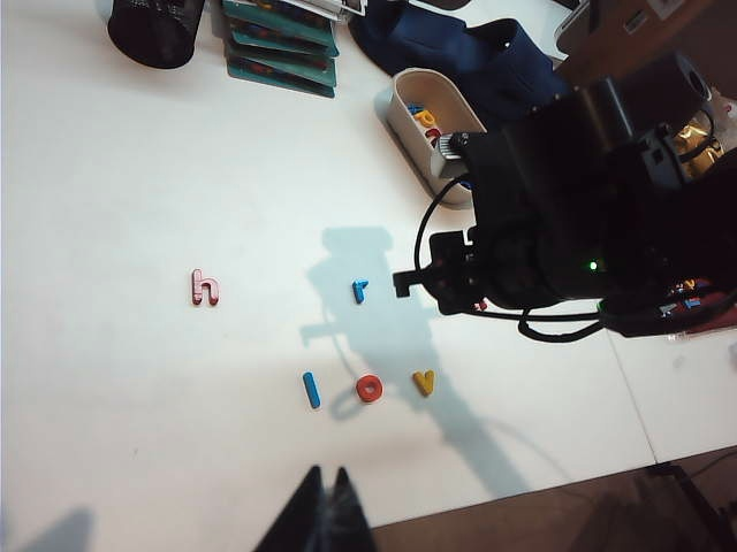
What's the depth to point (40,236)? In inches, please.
Depth: 16.3in.

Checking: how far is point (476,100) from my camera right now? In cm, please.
Its depth is about 71.7cm.

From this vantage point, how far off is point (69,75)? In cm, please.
Around 49.0cm.

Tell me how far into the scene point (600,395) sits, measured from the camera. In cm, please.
Depth: 62.8cm.

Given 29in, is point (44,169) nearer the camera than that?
yes

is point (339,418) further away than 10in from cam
yes

